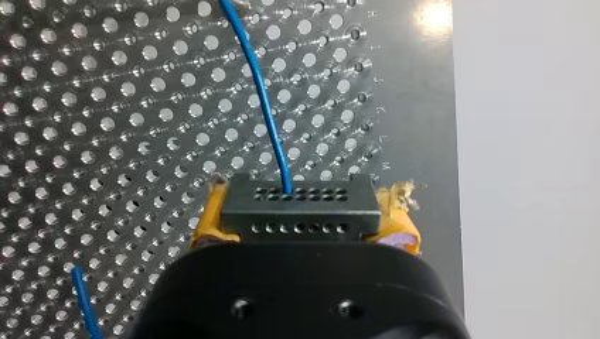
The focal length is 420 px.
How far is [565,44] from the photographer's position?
0.939 ft

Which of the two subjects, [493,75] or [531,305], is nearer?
[493,75]

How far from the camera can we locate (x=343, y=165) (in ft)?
0.99

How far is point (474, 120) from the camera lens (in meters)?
0.30

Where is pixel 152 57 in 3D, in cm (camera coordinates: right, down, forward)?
(-9.5, -7.6, 27.6)

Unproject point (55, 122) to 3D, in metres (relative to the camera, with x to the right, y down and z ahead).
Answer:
(-0.164, -0.036, 0.287)

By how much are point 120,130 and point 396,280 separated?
0.26m

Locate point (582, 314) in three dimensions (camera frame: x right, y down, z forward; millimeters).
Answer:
(240, 118, 359)

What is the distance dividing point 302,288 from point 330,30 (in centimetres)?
22.7

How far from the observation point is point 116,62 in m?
0.28

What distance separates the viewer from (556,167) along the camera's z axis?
0.31 m

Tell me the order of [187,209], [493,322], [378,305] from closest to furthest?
[378,305] → [187,209] → [493,322]

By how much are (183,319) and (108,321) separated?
0.31 meters

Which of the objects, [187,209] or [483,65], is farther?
[187,209]

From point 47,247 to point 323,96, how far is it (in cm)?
23.2

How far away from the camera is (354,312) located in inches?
2.93

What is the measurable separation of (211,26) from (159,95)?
0.06 m

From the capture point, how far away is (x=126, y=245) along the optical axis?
317mm

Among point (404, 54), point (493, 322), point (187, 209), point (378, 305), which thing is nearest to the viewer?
point (378, 305)

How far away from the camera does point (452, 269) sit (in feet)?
1.08

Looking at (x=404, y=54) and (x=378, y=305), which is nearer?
(x=378, y=305)

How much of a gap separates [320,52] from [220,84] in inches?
2.73

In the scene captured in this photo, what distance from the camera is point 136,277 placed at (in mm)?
325
